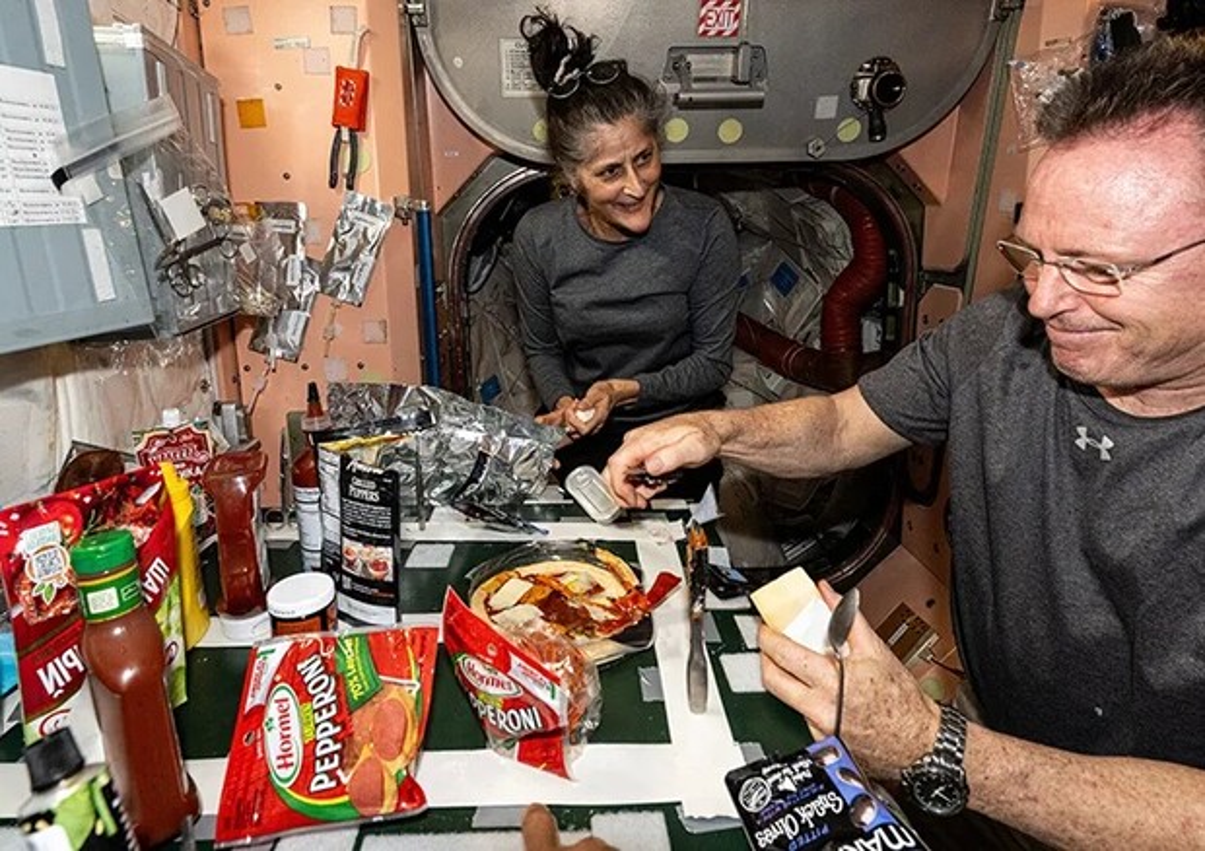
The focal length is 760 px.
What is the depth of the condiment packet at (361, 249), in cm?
169.9
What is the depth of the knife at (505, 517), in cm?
128.7
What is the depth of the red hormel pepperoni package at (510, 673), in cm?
78.7
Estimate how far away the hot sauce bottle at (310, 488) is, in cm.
109.2
